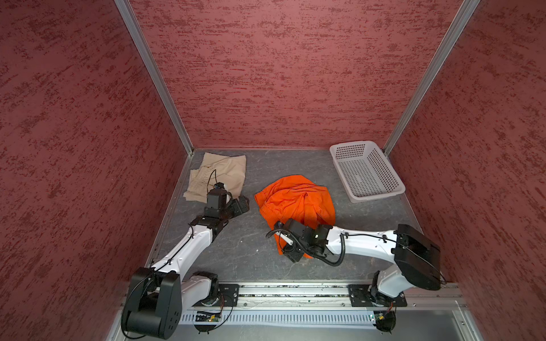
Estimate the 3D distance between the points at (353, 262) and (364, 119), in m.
0.720
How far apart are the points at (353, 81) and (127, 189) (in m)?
1.036
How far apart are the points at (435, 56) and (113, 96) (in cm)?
124.8
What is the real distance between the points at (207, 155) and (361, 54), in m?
0.918
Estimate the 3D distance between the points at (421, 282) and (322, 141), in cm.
87.9
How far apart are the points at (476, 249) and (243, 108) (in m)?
1.097
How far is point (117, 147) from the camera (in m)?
0.711
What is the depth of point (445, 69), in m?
0.849
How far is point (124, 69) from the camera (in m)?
0.755
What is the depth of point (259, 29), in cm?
78.0
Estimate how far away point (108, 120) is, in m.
0.677
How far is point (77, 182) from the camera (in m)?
0.571
